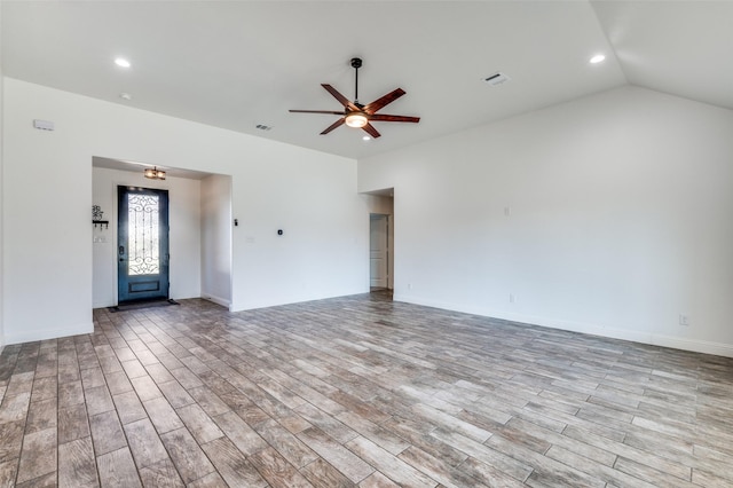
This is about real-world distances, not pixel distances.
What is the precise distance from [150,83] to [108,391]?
12.0ft

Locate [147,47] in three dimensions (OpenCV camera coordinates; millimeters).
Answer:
(-2303, -2062, 3402)

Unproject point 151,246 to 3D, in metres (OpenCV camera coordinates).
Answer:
(-4.61, 0.06, 6.95)

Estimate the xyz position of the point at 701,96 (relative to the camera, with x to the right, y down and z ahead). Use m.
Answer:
(3.82, -1.68, 3.70)

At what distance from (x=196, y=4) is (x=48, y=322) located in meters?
4.48

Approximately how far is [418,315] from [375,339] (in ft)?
5.38

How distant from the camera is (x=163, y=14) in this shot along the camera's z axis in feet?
9.54

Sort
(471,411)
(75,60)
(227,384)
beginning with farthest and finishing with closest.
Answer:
(75,60) → (227,384) → (471,411)

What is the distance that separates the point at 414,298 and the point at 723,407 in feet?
15.4

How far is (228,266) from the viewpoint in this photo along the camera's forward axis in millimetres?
6320

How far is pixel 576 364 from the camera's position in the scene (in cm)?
349

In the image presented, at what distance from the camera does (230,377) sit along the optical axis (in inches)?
125

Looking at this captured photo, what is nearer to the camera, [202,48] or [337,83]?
[202,48]

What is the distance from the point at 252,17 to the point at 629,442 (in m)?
4.46

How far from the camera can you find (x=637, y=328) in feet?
13.9

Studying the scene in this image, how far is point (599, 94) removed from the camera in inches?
176

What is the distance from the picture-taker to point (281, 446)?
6.93 feet

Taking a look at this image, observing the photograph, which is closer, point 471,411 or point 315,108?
point 471,411

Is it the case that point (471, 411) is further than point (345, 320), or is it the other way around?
point (345, 320)

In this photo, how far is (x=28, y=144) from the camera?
422cm

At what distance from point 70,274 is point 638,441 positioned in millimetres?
6449

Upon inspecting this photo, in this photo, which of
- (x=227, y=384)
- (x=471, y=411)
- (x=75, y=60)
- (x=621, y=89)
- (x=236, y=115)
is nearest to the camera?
(x=471, y=411)

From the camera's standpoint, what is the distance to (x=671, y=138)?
4008mm
